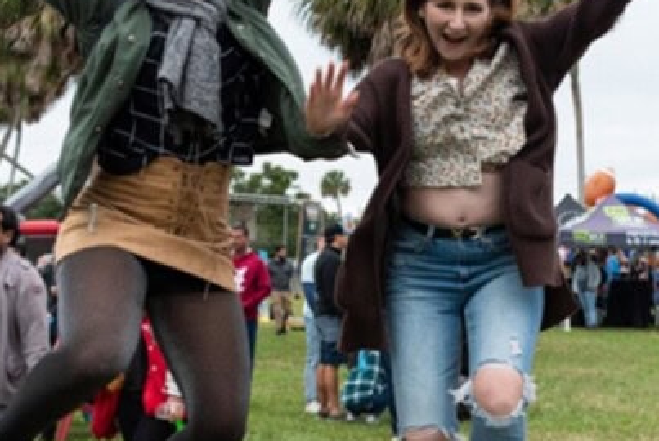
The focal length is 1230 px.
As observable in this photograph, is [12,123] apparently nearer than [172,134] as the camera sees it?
No

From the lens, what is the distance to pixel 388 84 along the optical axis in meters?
4.11

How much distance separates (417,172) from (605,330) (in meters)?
23.4

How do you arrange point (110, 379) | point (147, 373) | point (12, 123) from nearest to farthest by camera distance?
point (110, 379) → point (147, 373) → point (12, 123)

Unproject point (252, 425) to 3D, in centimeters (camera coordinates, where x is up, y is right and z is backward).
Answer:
(-197, -73, -1209)

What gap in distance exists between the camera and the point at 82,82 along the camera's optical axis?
364 centimetres

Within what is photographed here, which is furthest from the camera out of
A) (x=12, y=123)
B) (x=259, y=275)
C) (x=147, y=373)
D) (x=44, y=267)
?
(x=12, y=123)

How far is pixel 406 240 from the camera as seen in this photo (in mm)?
4132

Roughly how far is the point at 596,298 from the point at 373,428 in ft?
56.1

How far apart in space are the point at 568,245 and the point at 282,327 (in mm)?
8472

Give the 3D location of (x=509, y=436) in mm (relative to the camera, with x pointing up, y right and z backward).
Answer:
(-684, 570, -3895)

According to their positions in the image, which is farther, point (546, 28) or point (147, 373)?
point (147, 373)

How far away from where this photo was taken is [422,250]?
4.09 meters

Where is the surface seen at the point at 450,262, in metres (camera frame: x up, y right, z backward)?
(-0.14, 0.40, -4.05)

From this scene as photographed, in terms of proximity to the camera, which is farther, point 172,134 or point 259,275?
point 259,275

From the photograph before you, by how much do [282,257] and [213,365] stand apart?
78.4ft

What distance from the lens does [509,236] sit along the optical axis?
156 inches

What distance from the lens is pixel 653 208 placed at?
102ft

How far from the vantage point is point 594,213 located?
95.8 ft

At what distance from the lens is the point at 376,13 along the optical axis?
51.9ft

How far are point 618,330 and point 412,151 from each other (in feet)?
77.3

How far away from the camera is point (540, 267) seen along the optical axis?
386 cm

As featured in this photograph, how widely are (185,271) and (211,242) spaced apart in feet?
0.41
